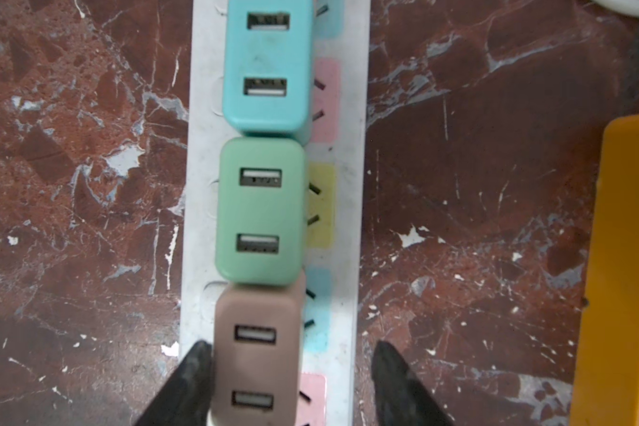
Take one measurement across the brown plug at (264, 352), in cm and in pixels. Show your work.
Physical size ~ 2.5 cm
Edges: (213, 350), (300, 355)
Size in the image = sqrt((300 - 213)**2 + (355 - 350)**2) = 87 px
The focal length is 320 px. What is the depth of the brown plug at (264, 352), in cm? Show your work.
Distance from the camera = focal length * physical size / size in the image = 320 * 2.5 / 87 = 9.2 cm
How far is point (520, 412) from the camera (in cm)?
16.0
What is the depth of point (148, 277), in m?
0.17
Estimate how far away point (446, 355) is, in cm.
16.3
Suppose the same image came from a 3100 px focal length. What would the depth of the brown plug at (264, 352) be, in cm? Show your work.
Distance from the camera = focal length * physical size / size in the image = 3100 * 2.5 / 87 = 89.1 cm
